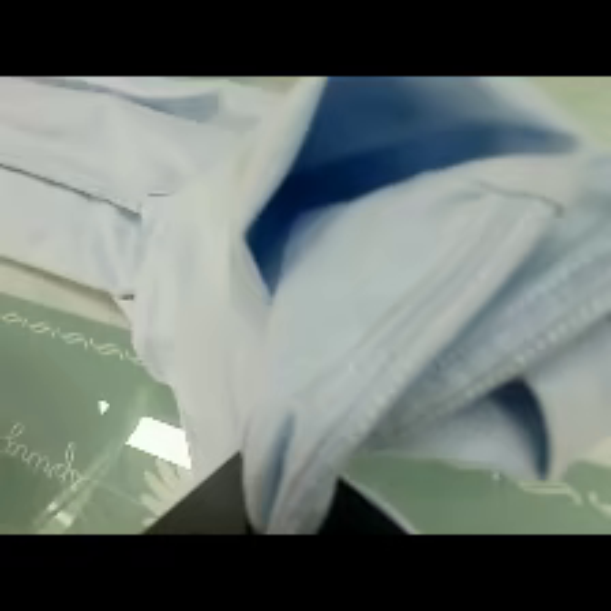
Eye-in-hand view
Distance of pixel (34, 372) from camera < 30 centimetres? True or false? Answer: False.
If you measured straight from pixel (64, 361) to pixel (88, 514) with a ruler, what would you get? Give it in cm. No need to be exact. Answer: 13 centimetres.
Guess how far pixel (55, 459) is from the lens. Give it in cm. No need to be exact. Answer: 53 centimetres.
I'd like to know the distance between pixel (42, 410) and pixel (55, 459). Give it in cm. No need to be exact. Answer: 4 centimetres.
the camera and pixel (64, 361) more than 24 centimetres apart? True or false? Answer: True.
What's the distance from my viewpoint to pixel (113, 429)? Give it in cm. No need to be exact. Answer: 48 centimetres.
